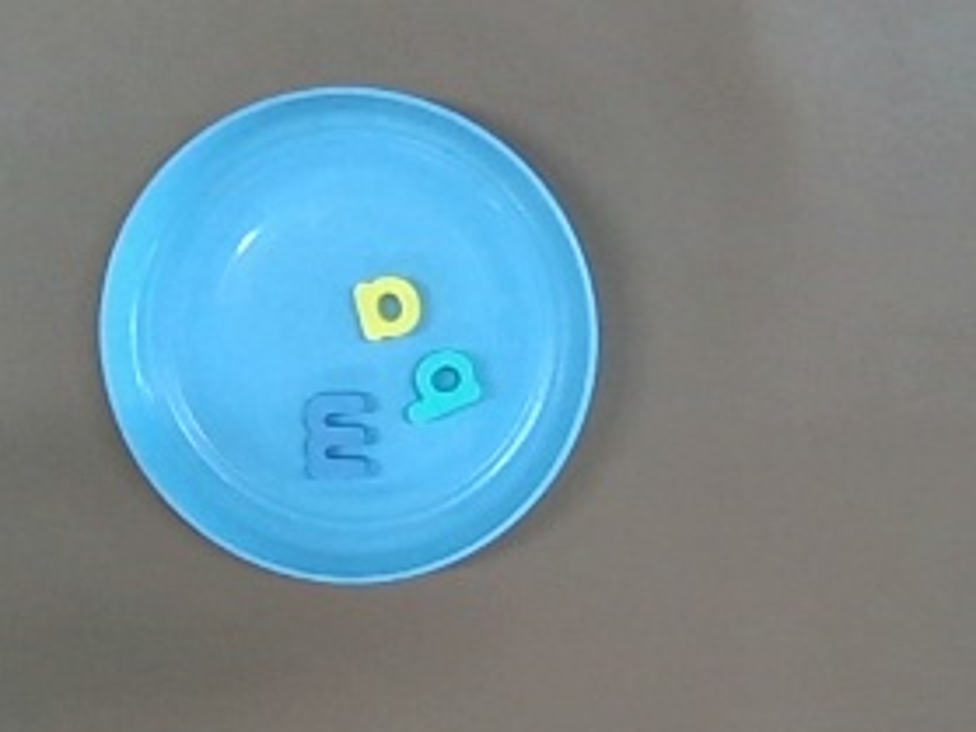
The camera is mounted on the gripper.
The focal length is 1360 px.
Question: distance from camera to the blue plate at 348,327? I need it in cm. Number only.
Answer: 56

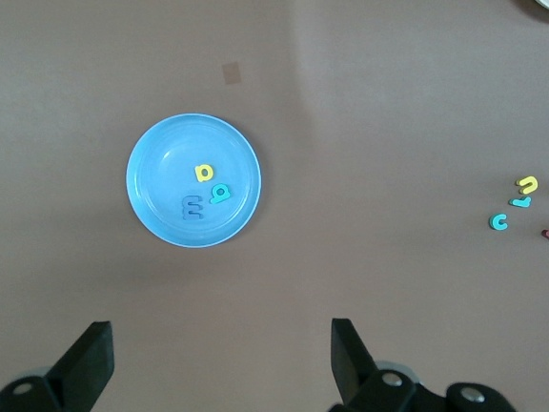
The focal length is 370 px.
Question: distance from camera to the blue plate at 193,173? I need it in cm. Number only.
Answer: 56

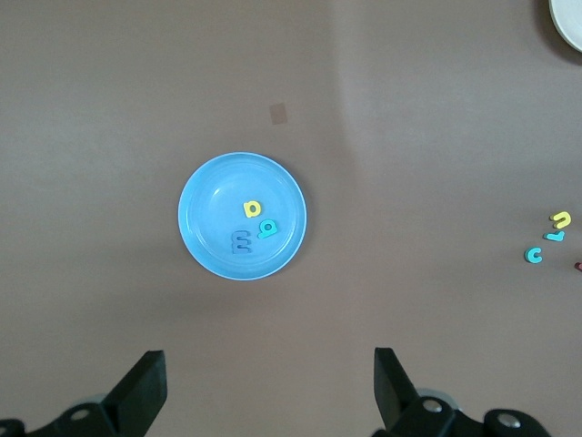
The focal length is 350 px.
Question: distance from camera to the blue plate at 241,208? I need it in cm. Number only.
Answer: 56

